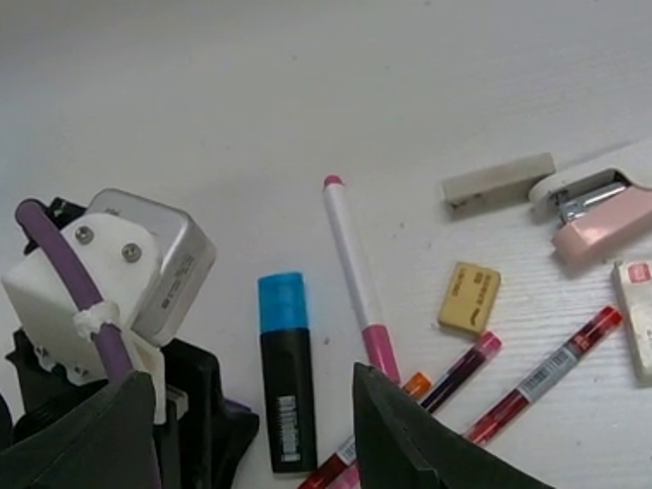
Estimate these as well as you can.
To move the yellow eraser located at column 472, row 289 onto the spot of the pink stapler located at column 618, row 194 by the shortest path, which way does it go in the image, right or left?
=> right
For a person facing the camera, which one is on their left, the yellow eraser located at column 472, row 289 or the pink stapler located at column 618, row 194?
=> the pink stapler
